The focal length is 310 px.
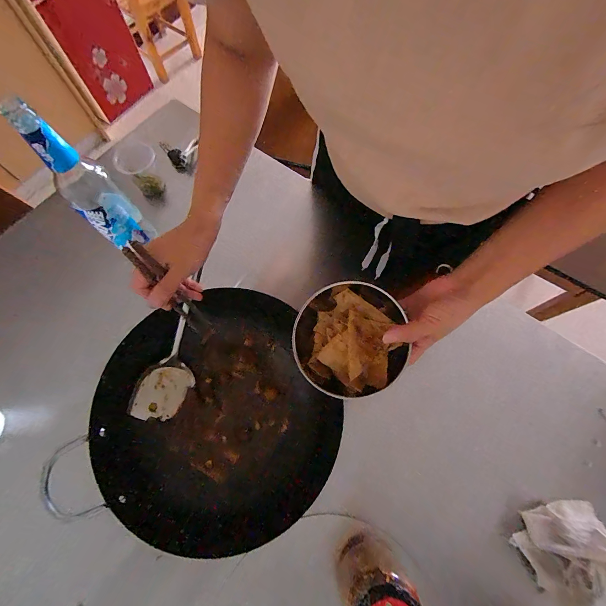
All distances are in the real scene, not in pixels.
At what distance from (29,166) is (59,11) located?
55.2 centimetres

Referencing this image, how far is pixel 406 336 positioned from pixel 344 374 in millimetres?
86

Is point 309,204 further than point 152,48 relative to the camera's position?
No

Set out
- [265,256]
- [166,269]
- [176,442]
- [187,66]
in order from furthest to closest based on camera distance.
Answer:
[187,66], [265,256], [176,442], [166,269]

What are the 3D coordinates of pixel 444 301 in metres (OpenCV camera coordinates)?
(0.158, -0.002, 0.346)

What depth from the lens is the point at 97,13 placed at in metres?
1.193

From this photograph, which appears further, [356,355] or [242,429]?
[242,429]

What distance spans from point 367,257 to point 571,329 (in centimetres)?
188.3

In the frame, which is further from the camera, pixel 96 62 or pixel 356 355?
pixel 96 62

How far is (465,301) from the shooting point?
0.332 metres

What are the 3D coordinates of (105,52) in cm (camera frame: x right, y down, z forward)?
(-80.8, -102.5, 126.6)

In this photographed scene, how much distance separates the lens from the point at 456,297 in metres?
0.338

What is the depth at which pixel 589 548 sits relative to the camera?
1.178 ft

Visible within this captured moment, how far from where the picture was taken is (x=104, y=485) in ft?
1.321

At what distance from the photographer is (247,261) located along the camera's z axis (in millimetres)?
797

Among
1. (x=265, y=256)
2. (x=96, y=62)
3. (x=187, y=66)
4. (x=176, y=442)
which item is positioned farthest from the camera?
(x=187, y=66)

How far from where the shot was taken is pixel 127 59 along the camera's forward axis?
53.42 inches

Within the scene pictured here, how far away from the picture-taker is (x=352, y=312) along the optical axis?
1.244ft

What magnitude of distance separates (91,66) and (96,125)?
211mm

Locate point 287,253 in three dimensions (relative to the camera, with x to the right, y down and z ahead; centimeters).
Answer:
(-4.2, -13.2, 82.5)

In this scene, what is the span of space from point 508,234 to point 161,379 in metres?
0.500

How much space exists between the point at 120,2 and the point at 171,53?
1.094 feet

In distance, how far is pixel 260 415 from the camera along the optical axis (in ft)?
1.611
